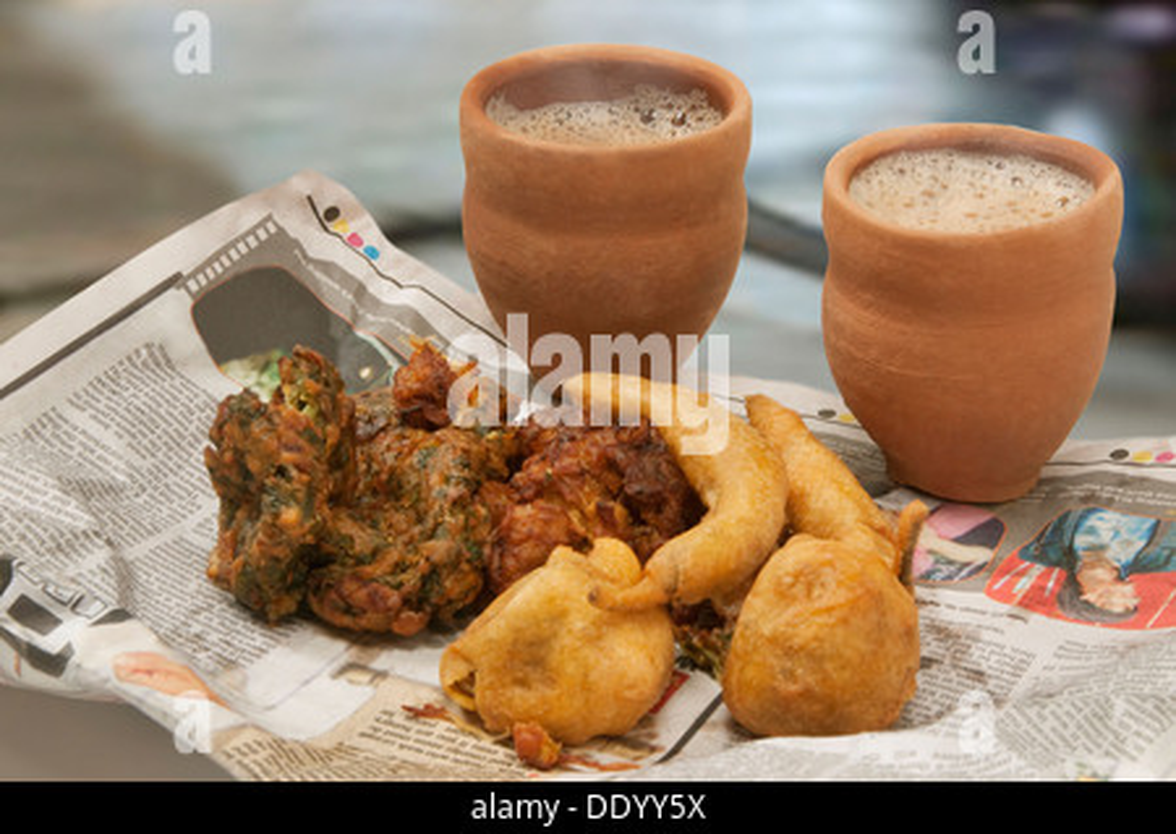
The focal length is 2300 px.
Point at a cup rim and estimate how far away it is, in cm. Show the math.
Location: (965, 142)
Endpoints: (827, 171), (1117, 171)
Apparent size = 1117 - 827 = 290 px
Physical size ≈ 7.1 cm
Depth = focal length * physical size / apparent size = 2300 * 7.1 / 290 = 56.3 cm
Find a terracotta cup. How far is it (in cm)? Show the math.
Location: (970, 320)
Endpoints: (952, 498), (989, 126)
Apparent size = sqrt((989 - 952)^2 + (498 - 126)^2) = 374 px
Physical size ≈ 8.9 cm
Depth = focal length * physical size / apparent size = 2300 * 8.9 / 374 = 54.7 cm
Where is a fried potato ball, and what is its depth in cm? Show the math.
Location: (563, 652)
Endpoints: (445, 691), (667, 615)
Apparent size = sqrt((667 - 445)^2 + (691 - 615)^2) = 235 px
Physical size ≈ 5.0 cm
Depth = focal length * physical size / apparent size = 2300 * 5.0 / 235 = 48.9 cm
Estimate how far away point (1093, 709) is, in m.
0.481
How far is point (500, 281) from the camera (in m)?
0.600
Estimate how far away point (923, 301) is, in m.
0.543
